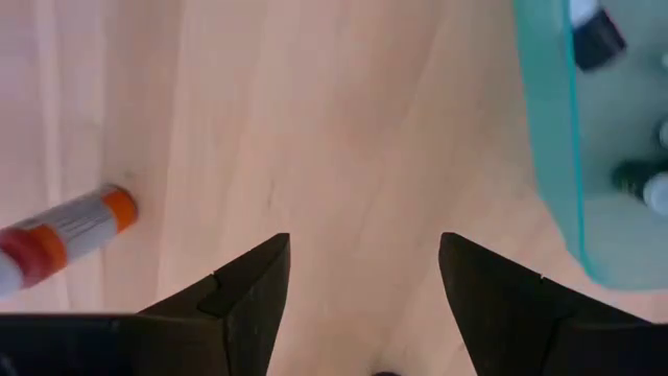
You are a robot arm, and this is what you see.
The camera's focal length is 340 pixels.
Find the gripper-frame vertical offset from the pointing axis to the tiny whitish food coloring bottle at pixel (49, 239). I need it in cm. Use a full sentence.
The up/down move of the end effector in its own frame that lines it up with the tiny whitish food coloring bottle at pixel (49, 239) is 3.2 centimeters down.
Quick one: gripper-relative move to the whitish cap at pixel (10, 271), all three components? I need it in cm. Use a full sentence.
To touch the whitish cap at pixel (10, 271), the robot must shift its gripper 17.0 centimeters left, 3.7 centimeters down and 4.4 centimeters forward.
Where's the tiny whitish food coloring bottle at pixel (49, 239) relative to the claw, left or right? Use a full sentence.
The tiny whitish food coloring bottle at pixel (49, 239) is positioned to the gripper's left.
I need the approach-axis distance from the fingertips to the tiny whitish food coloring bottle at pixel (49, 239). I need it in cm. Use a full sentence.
Moving straight along its axis, the tool tip reaches the level of the tiny whitish food coloring bottle at pixel (49, 239) after 6.6 centimeters.
